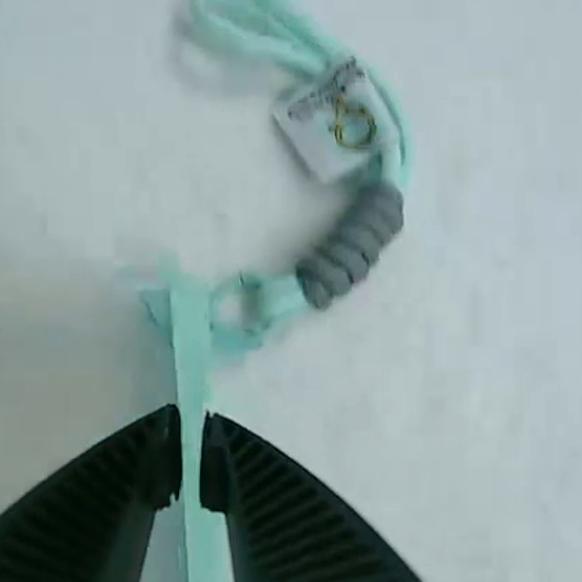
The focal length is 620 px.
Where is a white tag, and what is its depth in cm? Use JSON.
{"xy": [336, 122], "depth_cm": 19.6}
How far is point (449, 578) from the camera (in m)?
0.18
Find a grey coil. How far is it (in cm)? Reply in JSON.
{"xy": [339, 263], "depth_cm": 18.4}
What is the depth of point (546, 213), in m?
0.20
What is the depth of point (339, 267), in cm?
18.4
